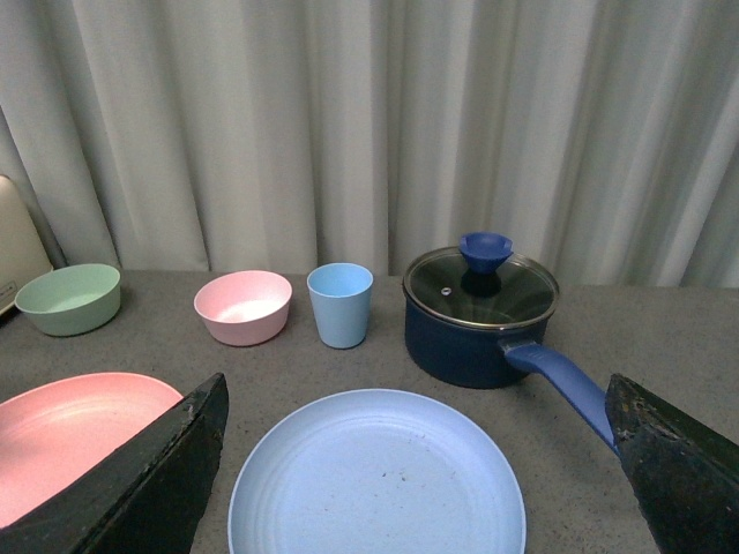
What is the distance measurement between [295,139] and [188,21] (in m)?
0.182

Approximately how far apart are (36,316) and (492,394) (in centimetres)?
54.8

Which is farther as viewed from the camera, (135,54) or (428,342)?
(135,54)

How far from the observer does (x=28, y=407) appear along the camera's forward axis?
0.437 meters

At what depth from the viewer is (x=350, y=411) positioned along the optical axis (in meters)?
0.451

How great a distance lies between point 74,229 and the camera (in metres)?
0.674

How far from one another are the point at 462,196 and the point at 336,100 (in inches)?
9.00

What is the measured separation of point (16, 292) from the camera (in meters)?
0.625

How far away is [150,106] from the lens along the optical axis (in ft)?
1.890

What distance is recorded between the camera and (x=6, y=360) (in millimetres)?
544

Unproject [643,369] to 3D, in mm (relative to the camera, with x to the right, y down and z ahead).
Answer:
(321, 102, 534)

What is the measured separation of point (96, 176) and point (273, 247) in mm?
272

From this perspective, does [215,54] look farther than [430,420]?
Yes

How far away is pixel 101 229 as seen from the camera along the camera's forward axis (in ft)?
2.260

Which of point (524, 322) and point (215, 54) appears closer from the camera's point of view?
point (524, 322)

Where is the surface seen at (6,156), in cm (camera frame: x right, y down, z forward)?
(-49.3, -17.1, 61.8)

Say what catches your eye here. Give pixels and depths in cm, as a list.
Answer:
- blue plate [377, 479]: 39.7 cm

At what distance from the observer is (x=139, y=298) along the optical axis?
26.14 inches
